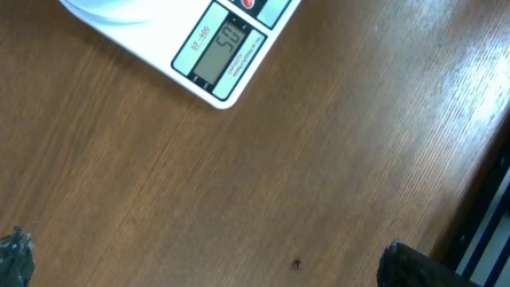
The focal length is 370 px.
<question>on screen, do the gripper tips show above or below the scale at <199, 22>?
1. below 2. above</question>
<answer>1</answer>
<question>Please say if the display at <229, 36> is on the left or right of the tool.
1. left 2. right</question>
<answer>2</answer>
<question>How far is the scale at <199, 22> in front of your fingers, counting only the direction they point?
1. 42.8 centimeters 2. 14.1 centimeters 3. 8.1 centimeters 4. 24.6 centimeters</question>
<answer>4</answer>
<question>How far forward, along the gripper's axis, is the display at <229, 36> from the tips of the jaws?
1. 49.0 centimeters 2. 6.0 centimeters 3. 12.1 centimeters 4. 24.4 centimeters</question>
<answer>4</answer>
